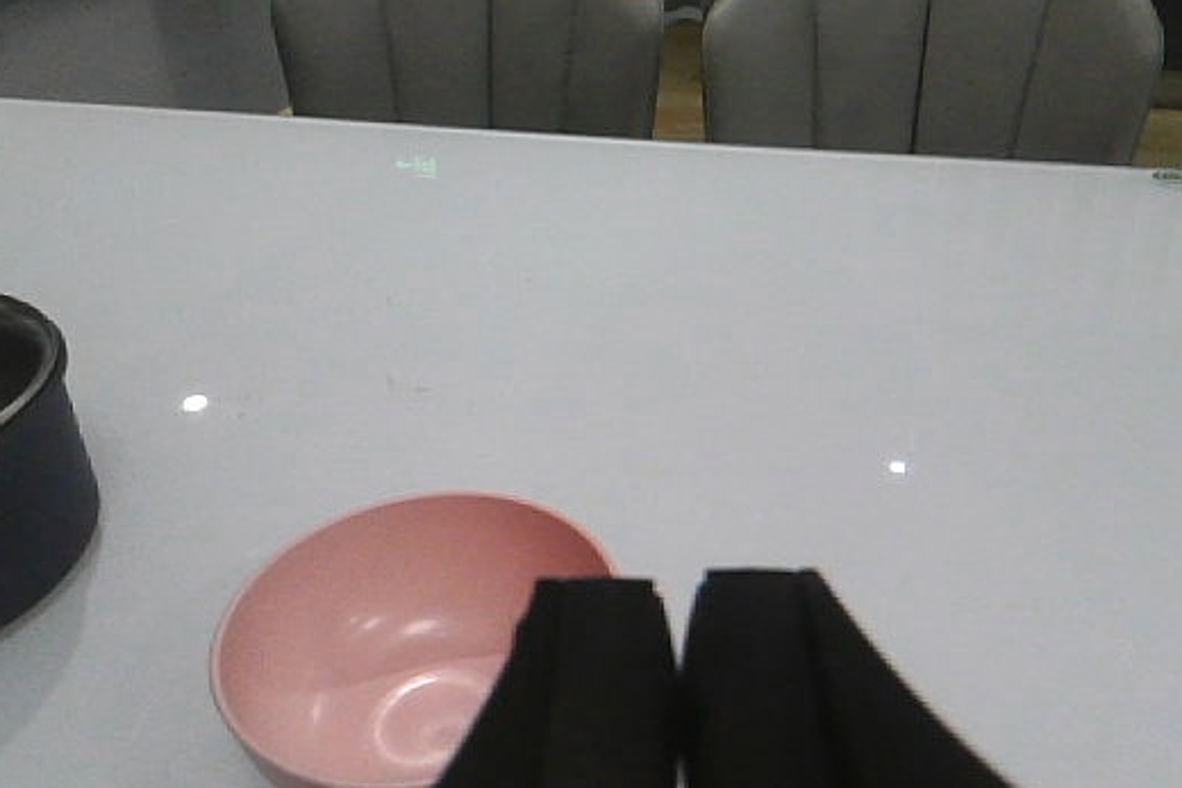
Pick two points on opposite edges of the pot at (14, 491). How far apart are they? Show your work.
Actual span ≈ 14.0 cm
Opposite edges: (15, 300), (15, 618)
Span in pixels = 618 - 300 = 318 px
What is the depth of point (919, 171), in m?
0.849
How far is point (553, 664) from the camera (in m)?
0.097
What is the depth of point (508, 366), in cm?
61.5
